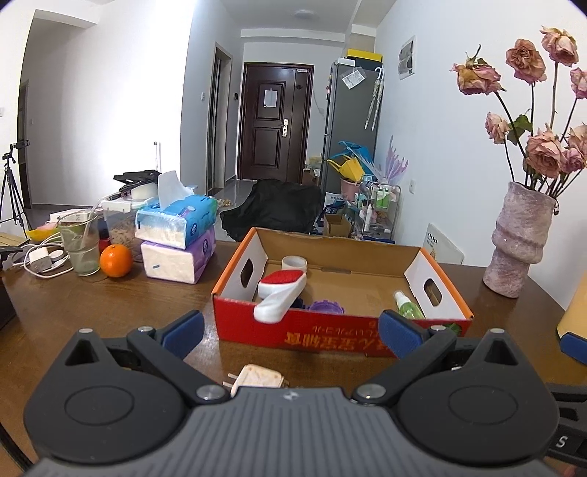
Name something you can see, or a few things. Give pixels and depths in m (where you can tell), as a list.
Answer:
- small green spray bottle (407, 305): 0.386 m
- beige plug adapter (257, 378): 0.245 m
- glass (80, 244)
- tape roll (294, 262)

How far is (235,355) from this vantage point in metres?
0.310

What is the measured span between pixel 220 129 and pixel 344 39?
245.9 centimetres

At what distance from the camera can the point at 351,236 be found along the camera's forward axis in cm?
227.2

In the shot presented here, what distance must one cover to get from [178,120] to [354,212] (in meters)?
1.887

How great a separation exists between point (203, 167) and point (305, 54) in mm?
2598

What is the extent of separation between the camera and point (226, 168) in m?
4.102

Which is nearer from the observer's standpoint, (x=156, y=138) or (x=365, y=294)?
(x=365, y=294)

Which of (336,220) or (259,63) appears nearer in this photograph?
(336,220)

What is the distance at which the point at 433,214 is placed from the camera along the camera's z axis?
1.413m

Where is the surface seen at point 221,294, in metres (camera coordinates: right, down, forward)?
(-0.084, 0.059, 0.316)

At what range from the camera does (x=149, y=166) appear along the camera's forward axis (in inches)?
97.67

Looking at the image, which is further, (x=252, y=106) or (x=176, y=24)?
(x=252, y=106)

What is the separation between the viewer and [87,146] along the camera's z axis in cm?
237.9

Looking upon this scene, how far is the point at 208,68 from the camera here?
2.682 m

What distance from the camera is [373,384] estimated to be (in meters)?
0.062

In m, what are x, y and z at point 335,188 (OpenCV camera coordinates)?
(0.473, -0.619, 2.975)

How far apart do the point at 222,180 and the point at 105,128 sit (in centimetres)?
188.7
